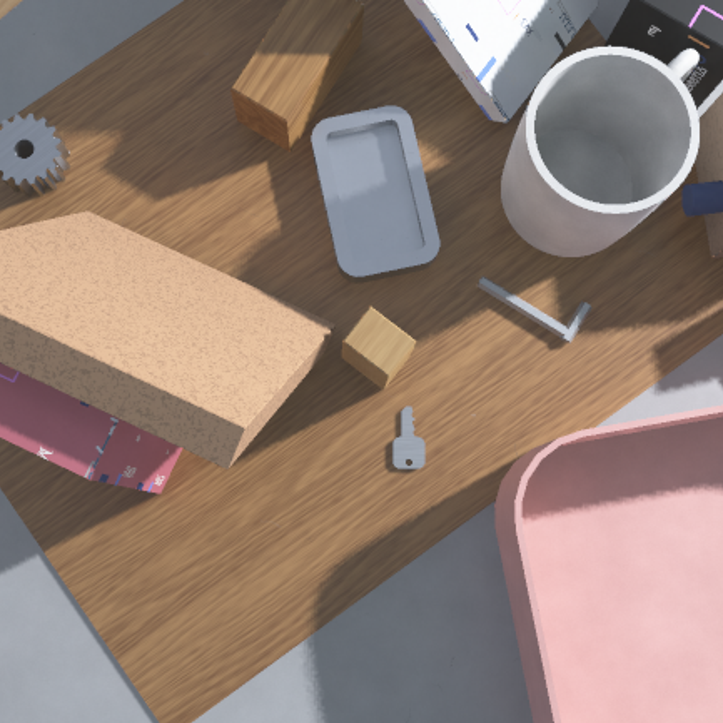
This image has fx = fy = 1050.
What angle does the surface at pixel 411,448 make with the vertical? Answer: 90 deg
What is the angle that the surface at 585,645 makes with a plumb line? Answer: 90 deg
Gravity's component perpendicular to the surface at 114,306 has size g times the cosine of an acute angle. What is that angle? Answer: 66 deg
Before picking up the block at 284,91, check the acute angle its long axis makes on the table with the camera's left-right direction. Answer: 58 deg
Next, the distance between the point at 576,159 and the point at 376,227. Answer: 13 cm
